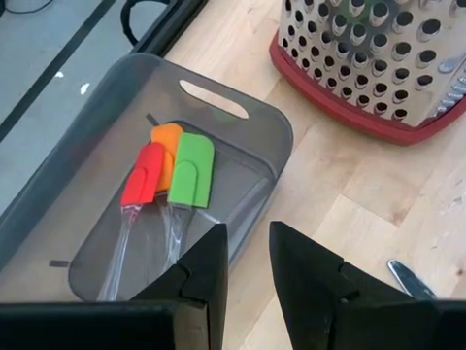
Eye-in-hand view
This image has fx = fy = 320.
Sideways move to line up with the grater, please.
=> Right: 3 in
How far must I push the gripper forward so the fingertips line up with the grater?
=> 4 in
